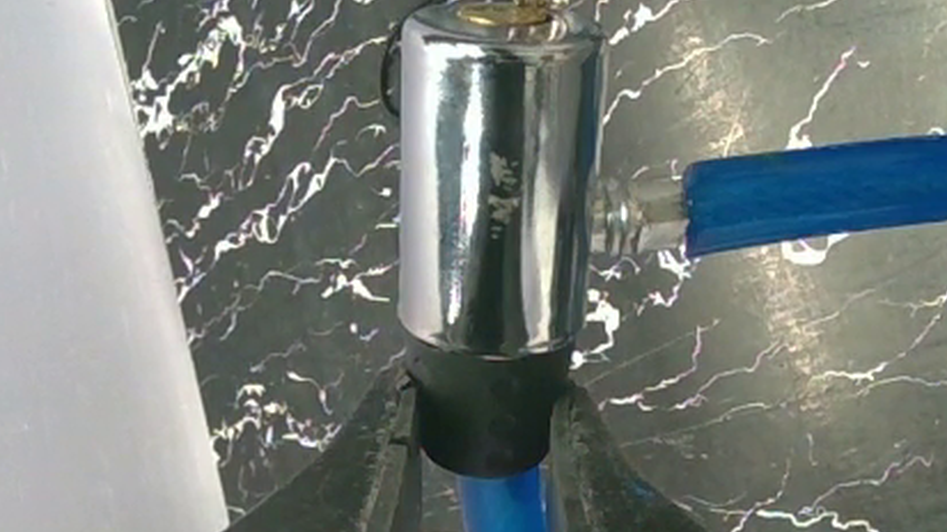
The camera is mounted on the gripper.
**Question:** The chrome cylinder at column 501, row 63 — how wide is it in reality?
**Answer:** 23mm

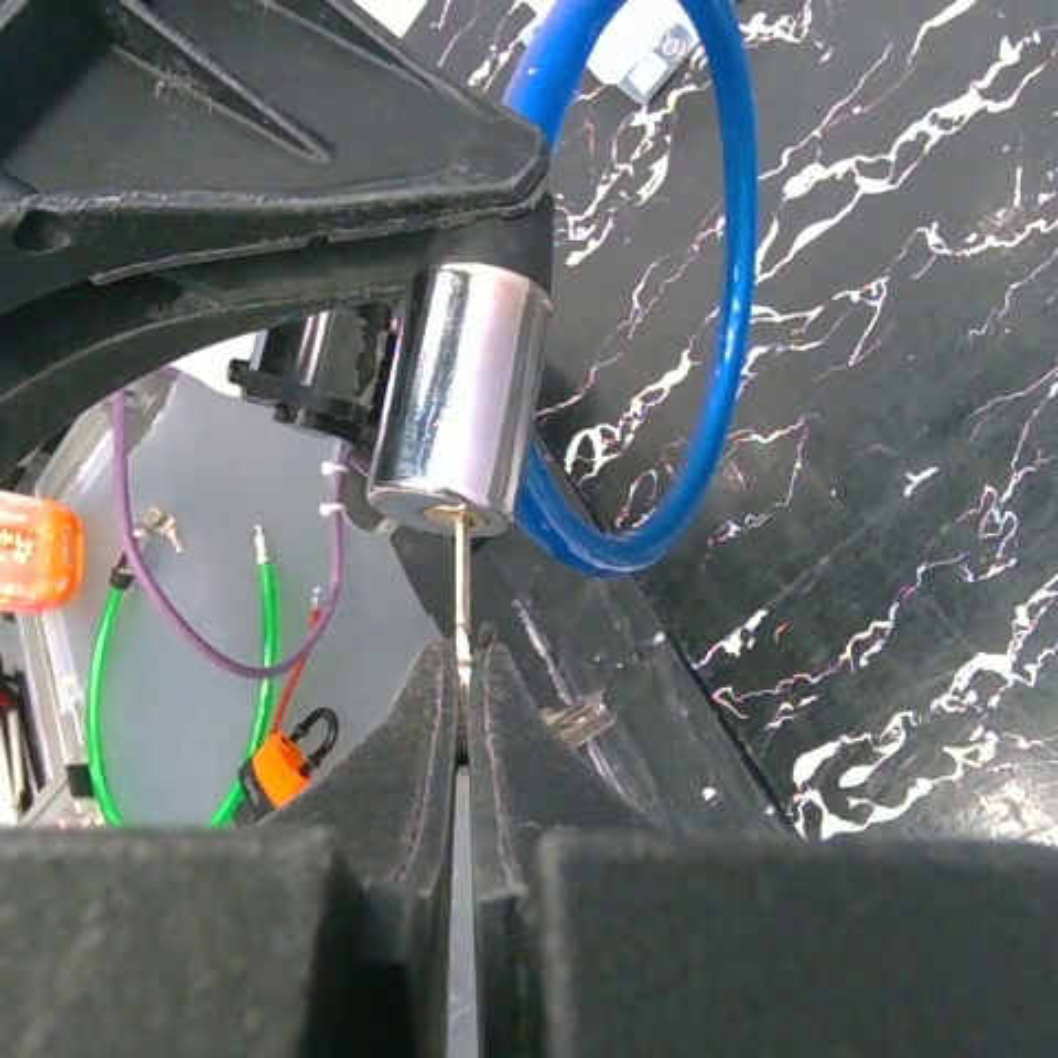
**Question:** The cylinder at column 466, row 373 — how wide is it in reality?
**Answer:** 24mm

